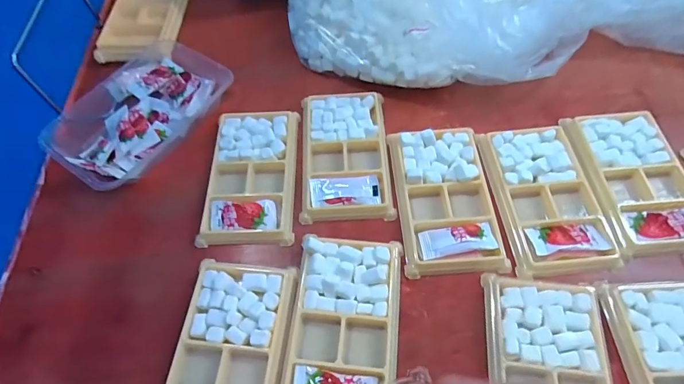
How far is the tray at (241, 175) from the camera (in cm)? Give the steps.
Opposite edges: (247, 113), (247, 244)
Physical size ≈ 11.7 cm
Size in pixels = 244 − 113 = 131 px
Focal length ≈ 400 px
Depth = focal length × physical size ÷ size in pixels = 400 × 11.7 ÷ 131 = 35.7 cm
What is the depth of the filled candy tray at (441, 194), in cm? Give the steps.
Opposite edges: (439, 129), (458, 273)
Physical size ≈ 12.2 cm
Size in pixels = √((458 − 439)² + (273 − 129)²) = 145 px
Depth = focal length × physical size ÷ size in pixels = 400 × 12.2 ÷ 145 = 33.7 cm
